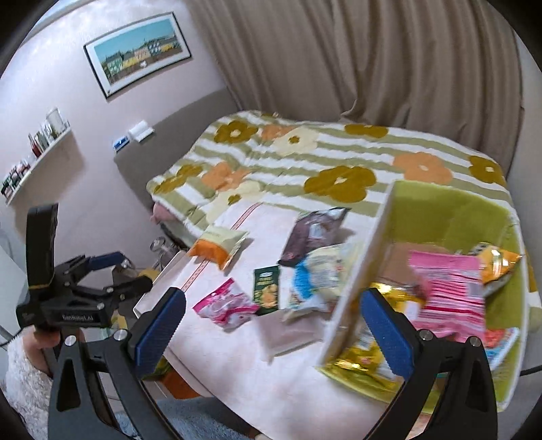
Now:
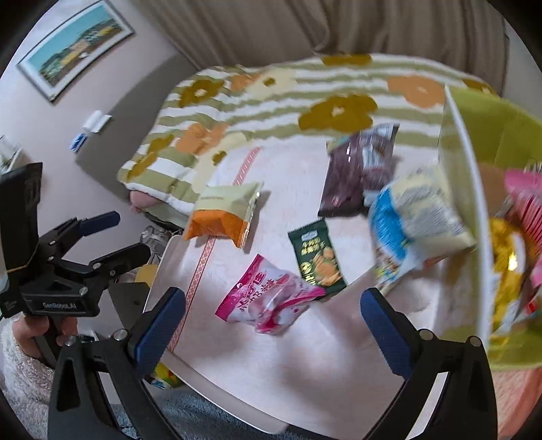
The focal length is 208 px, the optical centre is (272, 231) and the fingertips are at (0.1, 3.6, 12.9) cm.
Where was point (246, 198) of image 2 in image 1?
[235, 240]
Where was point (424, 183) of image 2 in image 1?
[329, 254]
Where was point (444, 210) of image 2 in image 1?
[330, 272]
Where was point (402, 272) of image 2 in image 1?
[305, 306]
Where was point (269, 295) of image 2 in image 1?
[226, 301]
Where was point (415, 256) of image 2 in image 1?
[321, 300]
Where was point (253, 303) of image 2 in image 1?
[215, 304]
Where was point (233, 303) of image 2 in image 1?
[206, 303]
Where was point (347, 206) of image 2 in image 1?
[296, 261]
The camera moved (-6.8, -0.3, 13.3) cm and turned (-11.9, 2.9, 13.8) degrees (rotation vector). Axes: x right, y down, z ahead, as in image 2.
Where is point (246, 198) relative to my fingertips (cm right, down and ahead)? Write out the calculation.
Same point in image 1: (235, 240)
Lens distortion: small
Corrected for the turn = (235, 240) rotated by (11.9, -2.9, -13.8) degrees = (222, 207)
Shift in x = 222 - 246 = -24 px
Pixels from centre = 222 - 272 = -50 px
Depth = (focal length · move right - pixels from centre · move ahead) / shift = (208 · (-6.8) - (-50) · 13.3) / (-24) = (-1414.4 - (-665)) / (-24) = -749.4 / (-24) = 31.2 cm
Right of the camera = (x - centre x) · depth / focal length = (246 - 272) · 31.2 / 208 = -3.9 cm
Down from the camera = (y - centre y) · depth / focal length = (198 - 231) · 31.2 / 208 = -4.9 cm
Offset = (right, down, depth) - fingertips = (-3.9, -4.9, 31.2) - (0.1, 3.6, 12.9) = (-4.0, -8.5, 18.3) cm
Between the fingers? no
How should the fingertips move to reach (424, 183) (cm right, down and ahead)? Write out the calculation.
Same point in image 1: (329, 254)
Lens distortion: too large to triangulate
Depth ≈ 13.7 cm
Right of the camera ≈ 12.8 cm
Down from the camera ≈ -4.0 cm
Offset = (right, down, depth) - fingertips = (12.8, -4.0, 13.7) - (0.1, 3.6, 12.9) = (12.7, -7.6, 0.8) cm
Between the fingers? no
